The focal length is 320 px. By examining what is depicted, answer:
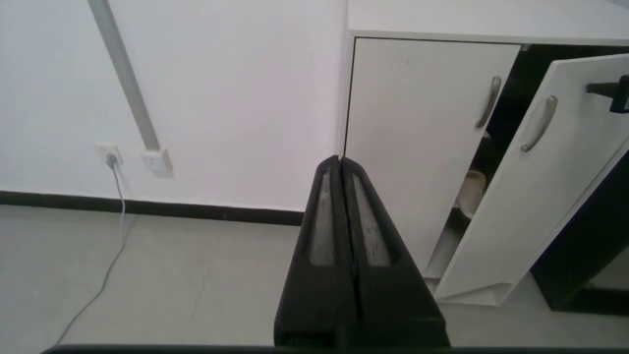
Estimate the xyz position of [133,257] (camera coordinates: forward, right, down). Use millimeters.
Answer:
(1054, -600, 249)

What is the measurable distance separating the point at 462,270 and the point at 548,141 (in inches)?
15.27

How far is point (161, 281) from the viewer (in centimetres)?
99.1

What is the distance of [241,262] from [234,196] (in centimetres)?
22.1

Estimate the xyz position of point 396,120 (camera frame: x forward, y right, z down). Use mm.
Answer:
(547, 141, -105)

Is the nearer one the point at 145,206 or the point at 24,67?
the point at 24,67

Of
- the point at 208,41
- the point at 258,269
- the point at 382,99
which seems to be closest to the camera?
the point at 382,99

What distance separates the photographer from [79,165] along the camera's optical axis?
3.463 feet

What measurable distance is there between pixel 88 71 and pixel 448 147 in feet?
2.950

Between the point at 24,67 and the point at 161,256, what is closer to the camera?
the point at 24,67

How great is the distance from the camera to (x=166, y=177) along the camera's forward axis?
1057mm

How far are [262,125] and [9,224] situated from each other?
1043 mm

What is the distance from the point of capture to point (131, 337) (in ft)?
2.828

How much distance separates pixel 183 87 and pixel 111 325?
69.5cm

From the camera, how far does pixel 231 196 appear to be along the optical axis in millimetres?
1094

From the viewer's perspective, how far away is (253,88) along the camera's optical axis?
0.829 metres

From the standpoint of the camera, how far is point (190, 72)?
81.0 cm

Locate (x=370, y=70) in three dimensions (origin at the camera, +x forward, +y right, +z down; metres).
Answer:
(0.488, 0.086, -0.171)

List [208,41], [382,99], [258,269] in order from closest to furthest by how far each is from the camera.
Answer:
1. [382,99]
2. [208,41]
3. [258,269]

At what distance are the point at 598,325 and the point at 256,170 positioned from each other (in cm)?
110.4

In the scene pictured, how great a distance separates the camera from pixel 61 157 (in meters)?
1.039

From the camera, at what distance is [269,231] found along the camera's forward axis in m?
1.136
